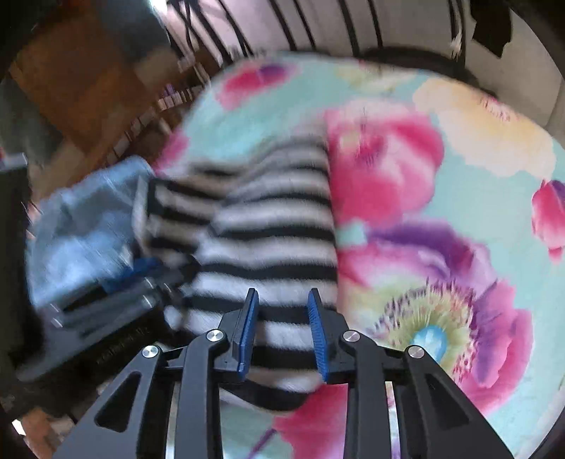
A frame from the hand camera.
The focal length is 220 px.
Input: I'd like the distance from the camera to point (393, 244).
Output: Point (393, 244) appears at a camera distance of 16.2 cm.
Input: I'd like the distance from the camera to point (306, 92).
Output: Point (306, 92) appears at a camera distance of 27.8 cm.
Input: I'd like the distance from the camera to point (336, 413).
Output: Point (336, 413) appears at a camera distance of 12.3 cm.
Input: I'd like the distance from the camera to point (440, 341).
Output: Point (440, 341) appears at a camera distance of 12.2 cm.
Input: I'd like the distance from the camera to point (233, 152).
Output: Point (233, 152) appears at a camera distance of 27.8 cm.
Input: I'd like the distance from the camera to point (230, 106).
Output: Point (230, 106) appears at a camera distance of 30.9 cm.
